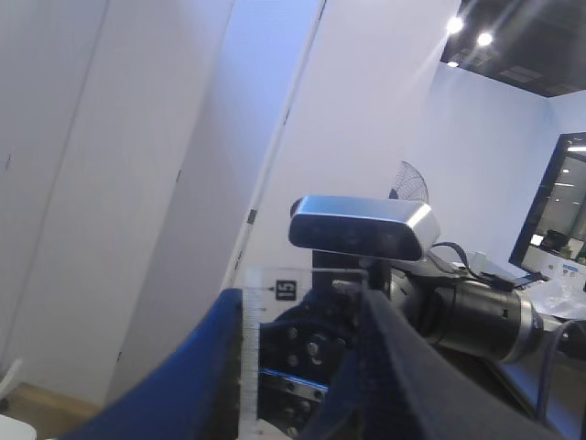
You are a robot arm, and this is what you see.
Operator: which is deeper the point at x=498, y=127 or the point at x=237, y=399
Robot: point at x=498, y=127
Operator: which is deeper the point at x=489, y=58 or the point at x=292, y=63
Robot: point at x=489, y=58
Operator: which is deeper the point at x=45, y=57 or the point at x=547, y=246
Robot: point at x=547, y=246
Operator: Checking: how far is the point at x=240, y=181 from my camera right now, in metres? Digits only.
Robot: 1.40
